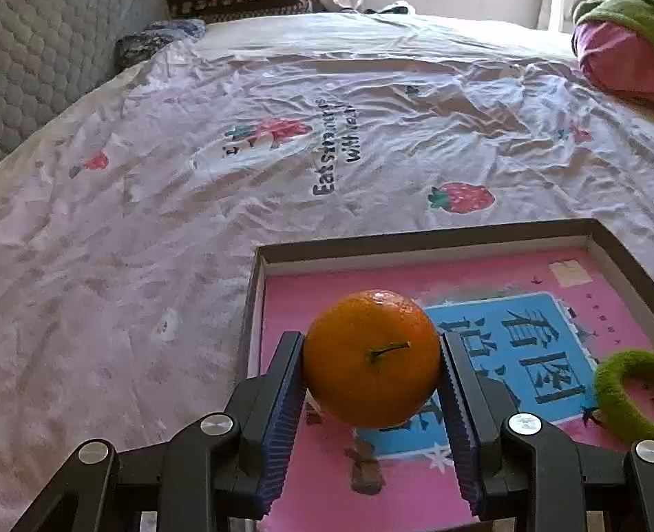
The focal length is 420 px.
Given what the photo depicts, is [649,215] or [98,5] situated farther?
[98,5]

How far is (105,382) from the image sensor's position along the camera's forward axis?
25.8 cm

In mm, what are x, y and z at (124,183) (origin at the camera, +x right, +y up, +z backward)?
(-239, 91, -452)

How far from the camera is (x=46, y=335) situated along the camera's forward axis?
28.5cm

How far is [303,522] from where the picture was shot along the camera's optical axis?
193 millimetres

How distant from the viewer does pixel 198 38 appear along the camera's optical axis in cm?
118.1

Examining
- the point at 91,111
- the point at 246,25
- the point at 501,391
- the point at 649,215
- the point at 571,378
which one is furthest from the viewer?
the point at 246,25

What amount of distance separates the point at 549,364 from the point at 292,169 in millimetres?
334

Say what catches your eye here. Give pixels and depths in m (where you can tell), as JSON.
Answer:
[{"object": "bed", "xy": [176, 202], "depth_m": 0.420}, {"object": "pink-and-blue book", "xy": [520, 347], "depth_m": 0.268}, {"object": "grey tray", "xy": [424, 238], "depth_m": 0.336}, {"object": "green ring", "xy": [644, 395]}]

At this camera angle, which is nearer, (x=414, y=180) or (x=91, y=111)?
(x=414, y=180)

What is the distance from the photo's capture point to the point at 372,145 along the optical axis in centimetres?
50.8

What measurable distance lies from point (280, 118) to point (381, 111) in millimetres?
146

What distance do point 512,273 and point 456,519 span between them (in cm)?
20.7

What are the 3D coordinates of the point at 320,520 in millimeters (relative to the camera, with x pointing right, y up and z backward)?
(-7, -133, -194)

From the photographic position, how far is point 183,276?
0.339m

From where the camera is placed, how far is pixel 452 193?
0.430 metres

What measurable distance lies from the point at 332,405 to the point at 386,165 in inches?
15.80

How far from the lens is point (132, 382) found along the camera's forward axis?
0.259 meters
